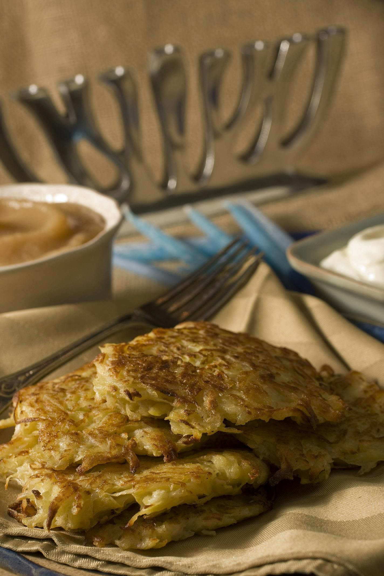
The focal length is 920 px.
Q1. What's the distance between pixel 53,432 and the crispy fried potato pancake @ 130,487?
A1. 0.03 m

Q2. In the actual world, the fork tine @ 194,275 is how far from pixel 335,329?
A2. 0.07 m

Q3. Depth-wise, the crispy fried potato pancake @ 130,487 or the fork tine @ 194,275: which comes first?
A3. the crispy fried potato pancake

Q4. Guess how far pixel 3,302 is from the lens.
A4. 0.37 m

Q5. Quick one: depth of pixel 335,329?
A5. 0.36 m

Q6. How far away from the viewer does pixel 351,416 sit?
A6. 0.30 m

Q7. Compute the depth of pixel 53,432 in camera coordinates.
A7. 0.28 m

